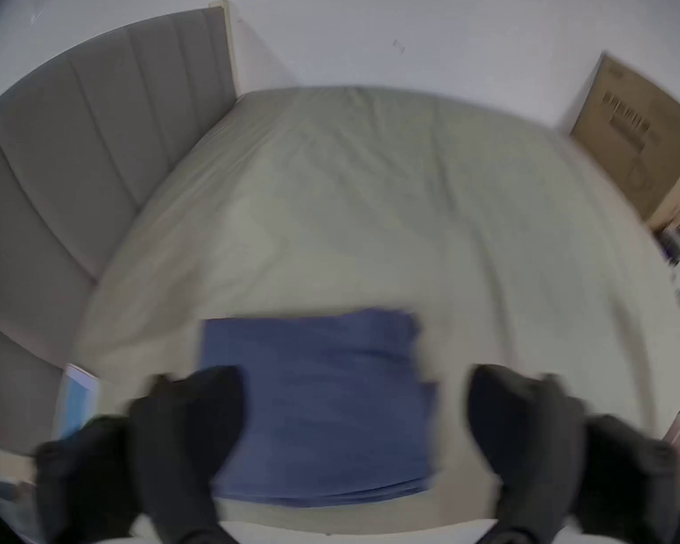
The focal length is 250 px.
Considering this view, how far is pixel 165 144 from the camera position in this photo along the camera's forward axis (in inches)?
16.65

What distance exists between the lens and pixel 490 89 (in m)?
0.687

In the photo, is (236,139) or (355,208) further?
(236,139)

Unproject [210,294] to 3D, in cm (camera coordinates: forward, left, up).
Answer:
(29.3, 16.5, -3.0)

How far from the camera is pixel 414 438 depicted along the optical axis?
0.581ft

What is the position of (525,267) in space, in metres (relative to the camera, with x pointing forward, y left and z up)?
(0.315, -0.284, 0.003)

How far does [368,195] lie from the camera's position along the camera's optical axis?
392 mm

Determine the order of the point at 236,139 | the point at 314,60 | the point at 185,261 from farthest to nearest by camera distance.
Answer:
the point at 314,60 > the point at 236,139 > the point at 185,261

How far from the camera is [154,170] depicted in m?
0.408

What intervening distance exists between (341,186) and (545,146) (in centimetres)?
76.9

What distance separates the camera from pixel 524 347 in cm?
25.0

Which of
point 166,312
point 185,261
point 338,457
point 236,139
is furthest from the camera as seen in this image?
point 236,139

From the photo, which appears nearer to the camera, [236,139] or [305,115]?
[236,139]

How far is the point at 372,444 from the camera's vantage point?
17.4 cm

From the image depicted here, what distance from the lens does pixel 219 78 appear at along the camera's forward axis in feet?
1.841

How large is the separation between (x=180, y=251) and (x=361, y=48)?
84.5cm

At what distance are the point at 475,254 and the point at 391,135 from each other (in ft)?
1.150

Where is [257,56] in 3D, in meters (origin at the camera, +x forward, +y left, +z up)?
(0.641, 0.309, 0.755)

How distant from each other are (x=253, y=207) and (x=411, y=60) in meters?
0.793

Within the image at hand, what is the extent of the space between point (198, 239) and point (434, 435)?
39.8 centimetres

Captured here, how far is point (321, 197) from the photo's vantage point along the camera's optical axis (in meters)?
0.387

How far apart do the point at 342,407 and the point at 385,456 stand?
5.6cm
